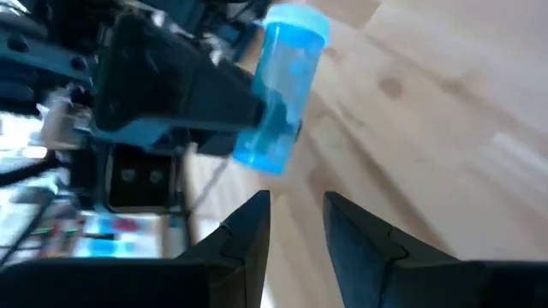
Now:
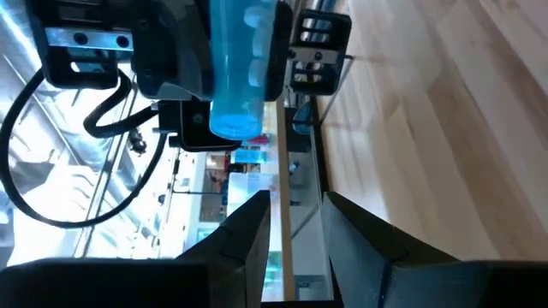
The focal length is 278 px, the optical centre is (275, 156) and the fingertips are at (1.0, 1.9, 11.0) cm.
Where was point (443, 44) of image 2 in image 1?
[317, 145]
